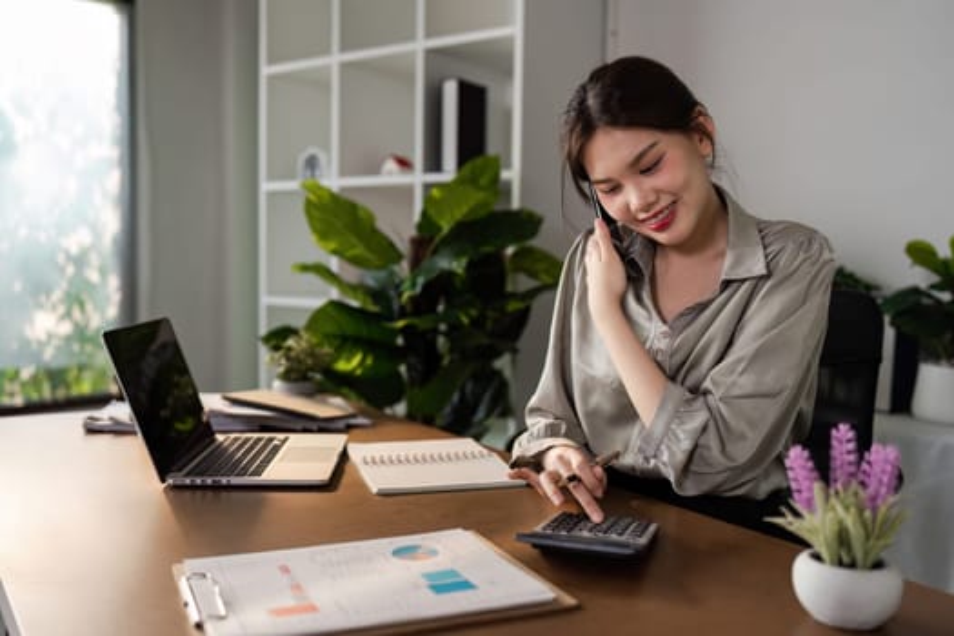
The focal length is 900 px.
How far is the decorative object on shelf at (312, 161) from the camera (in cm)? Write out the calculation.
Edge pixels: (312, 147), (312, 179)
True size ≈ 12.3 cm
Size in pixels = 179 − 147 = 32 px
Distance = focal length × true size / size in pixels = 900 × 12.3 / 32 = 345.9 cm
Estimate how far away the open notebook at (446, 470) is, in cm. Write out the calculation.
Edge pixels: (356, 469), (507, 462)
True size ≈ 24.0 cm
Size in pixels = √((507 − 356)² + (469 − 462)²) = 151 px
Distance = focal length × true size / size in pixels = 900 × 24.0 / 151 = 143.0 cm
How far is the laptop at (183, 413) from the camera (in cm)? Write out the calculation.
Edge pixels: (103, 333), (329, 484)
True size ≈ 43.9 cm
Size in pixels = √((329 − 103)² + (484 − 333)²) = 272 px
Distance = focal length × true size / size in pixels = 900 × 43.9 / 272 = 145.3 cm
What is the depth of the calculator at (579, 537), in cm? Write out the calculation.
Edge pixels: (518, 532), (652, 543)
True size ≈ 14.9 cm
Size in pixels = √((652 − 518)² + (543 − 532)²) = 134 px
Distance = focal length × true size / size in pixels = 900 × 14.9 / 134 = 100.1 cm
